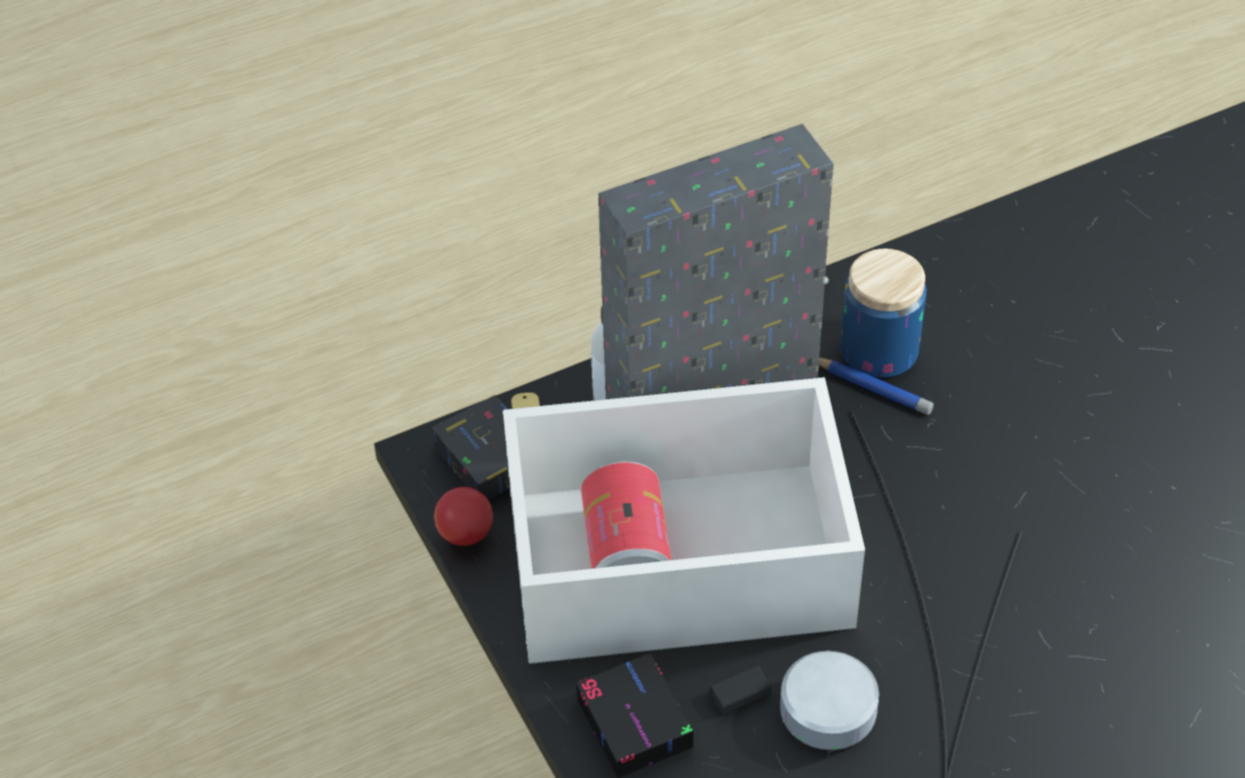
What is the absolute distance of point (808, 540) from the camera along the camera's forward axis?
206.0cm

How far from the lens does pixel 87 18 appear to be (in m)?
3.73

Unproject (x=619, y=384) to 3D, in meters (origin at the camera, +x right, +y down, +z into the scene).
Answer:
(-0.003, -0.004, 2.058)

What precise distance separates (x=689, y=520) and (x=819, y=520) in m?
0.12

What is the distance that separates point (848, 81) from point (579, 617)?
185.3 centimetres

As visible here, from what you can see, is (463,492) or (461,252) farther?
(461,252)

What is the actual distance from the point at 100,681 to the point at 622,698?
1.17 meters

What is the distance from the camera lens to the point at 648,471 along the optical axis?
2.04 meters

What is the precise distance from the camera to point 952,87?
11.755 ft

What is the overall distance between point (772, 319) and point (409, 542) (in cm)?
108.1

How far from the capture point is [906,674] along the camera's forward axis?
196.5 cm

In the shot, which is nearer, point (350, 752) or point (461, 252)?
point (350, 752)

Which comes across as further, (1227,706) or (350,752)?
(350,752)

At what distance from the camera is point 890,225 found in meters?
3.38

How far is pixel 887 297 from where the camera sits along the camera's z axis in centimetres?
211.1

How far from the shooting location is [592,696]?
192.2cm

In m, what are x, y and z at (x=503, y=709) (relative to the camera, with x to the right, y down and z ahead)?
(-0.154, 0.413, 2.823)

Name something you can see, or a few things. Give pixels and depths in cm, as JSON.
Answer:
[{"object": "jar", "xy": [883, 313], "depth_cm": 212.0}]
